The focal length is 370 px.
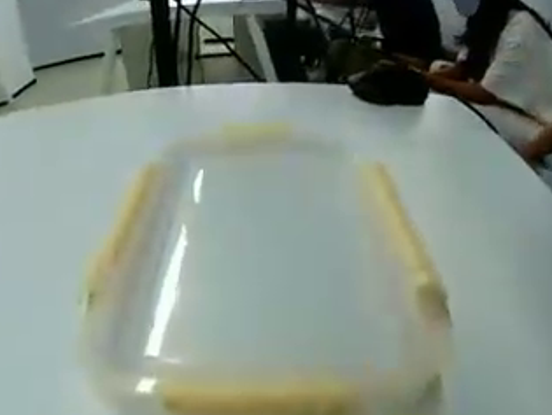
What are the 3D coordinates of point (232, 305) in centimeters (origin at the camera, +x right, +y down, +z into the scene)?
(-1.9, 4.4, 16.0)

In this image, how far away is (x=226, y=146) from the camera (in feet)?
0.932

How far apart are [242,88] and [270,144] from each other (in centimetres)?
14.7

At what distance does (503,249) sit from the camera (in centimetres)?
19.6

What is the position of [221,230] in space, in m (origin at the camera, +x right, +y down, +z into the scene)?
(-0.030, 0.012, 0.202)

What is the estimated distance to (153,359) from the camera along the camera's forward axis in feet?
0.445

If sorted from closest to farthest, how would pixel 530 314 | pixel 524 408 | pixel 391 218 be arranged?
pixel 524 408, pixel 530 314, pixel 391 218

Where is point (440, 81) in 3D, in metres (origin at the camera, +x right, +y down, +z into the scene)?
(0.535, -0.420, 1.068)

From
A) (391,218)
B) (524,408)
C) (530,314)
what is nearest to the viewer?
(524,408)

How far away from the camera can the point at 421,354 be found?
0.140m

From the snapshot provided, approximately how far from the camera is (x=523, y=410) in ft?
0.374

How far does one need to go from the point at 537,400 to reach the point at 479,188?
167 millimetres

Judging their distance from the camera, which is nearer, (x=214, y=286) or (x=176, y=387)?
(x=176, y=387)

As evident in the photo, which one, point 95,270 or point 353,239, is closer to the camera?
point 95,270

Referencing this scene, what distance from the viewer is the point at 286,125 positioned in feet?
1.039

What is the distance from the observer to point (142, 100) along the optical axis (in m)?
0.381

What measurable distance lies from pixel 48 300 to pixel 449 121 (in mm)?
380

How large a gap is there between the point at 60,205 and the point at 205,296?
136mm

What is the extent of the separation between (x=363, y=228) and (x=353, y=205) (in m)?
0.022

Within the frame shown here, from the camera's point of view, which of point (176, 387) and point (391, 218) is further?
point (391, 218)

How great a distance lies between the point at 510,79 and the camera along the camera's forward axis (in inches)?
39.05

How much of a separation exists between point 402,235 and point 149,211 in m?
0.149

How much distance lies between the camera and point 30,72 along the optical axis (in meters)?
3.276
